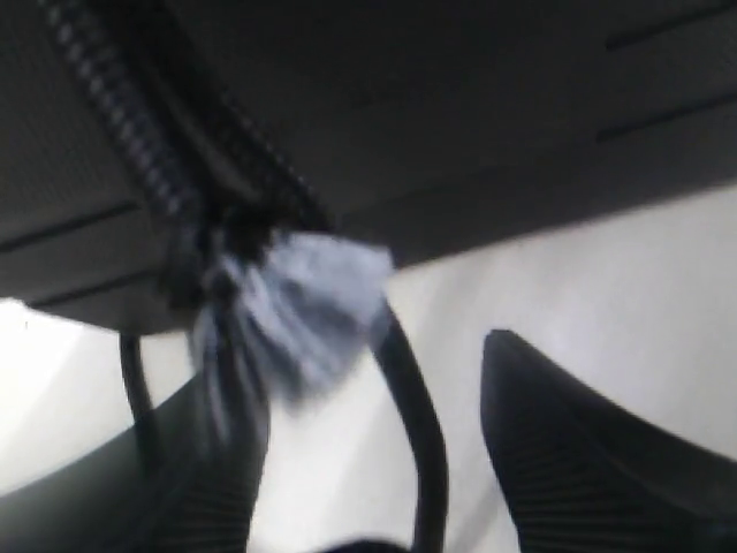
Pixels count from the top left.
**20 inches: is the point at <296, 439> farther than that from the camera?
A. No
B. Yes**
A

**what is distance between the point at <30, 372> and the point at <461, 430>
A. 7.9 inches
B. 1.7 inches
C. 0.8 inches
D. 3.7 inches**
A

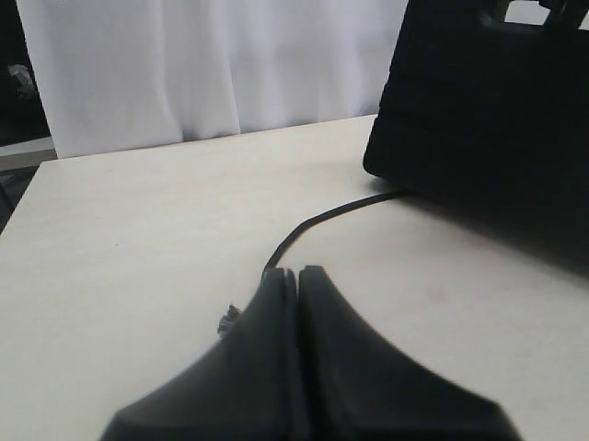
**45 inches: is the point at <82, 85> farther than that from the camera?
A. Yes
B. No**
B

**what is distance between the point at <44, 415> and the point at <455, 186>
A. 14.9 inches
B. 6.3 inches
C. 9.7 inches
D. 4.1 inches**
A

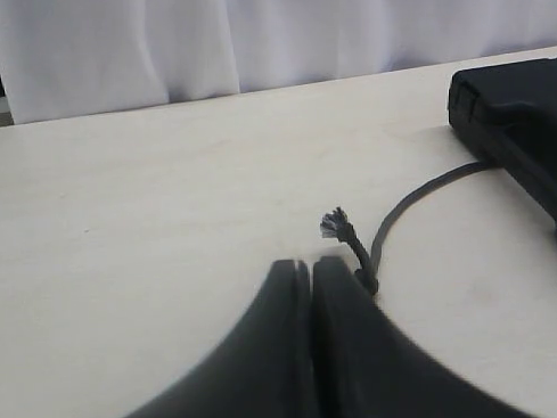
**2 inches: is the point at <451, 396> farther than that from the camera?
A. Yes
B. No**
A

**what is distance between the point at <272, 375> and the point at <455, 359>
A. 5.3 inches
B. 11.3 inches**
B

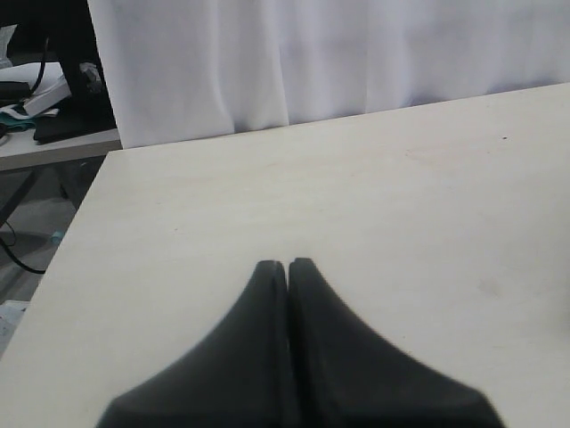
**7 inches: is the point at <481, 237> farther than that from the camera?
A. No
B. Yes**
B

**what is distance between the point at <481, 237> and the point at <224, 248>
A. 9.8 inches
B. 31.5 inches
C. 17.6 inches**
A

